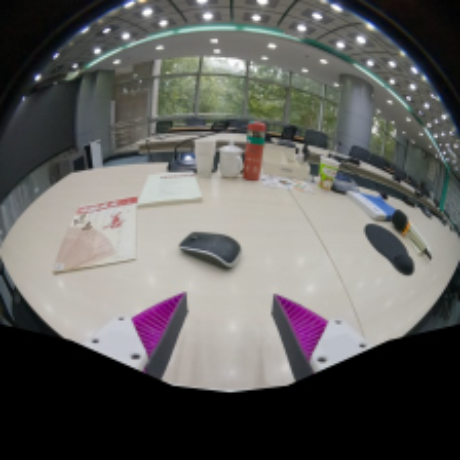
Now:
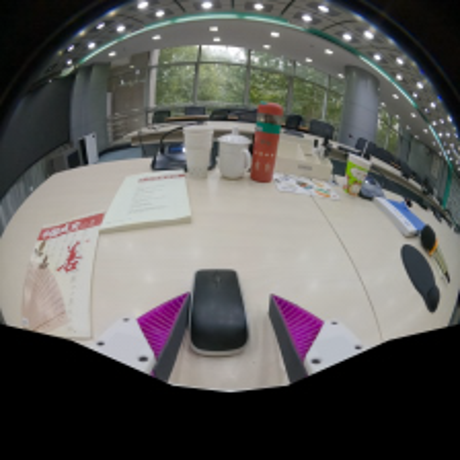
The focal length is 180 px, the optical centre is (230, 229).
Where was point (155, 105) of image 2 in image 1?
[157, 115]
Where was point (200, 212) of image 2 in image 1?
[207, 197]
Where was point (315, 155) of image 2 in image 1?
[295, 160]
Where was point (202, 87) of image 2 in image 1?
[202, 97]
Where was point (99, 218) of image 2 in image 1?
[134, 199]
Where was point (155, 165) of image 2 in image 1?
[170, 168]
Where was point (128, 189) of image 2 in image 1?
[153, 183]
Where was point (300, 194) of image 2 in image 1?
[280, 188]
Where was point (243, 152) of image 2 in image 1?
[237, 159]
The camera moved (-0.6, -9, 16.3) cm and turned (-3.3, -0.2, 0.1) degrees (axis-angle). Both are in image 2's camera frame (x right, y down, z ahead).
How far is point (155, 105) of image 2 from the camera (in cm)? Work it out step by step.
Match in image 1: (157, 115)
Lens distortion: too large to triangulate
Depth by eye: about 389.9 cm
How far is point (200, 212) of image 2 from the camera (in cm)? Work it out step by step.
Match in image 1: (207, 197)
Lens distortion: small
Corrected for the turn = (207, 197) rotated by (3.3, 0.2, -0.1) degrees = (207, 186)
Disparity in y = 186 - 212 = -26 px
Pixels from centre = 186 - 229 = -43 px
Depth = (focal length * move down - pixels from centre * move ahead) / disparity = (180 * (-9) - (-43) * 16.3) / (-26) = (-1620 - (-700.9)) / (-26) = -919.1 / (-26) = 35.4 cm
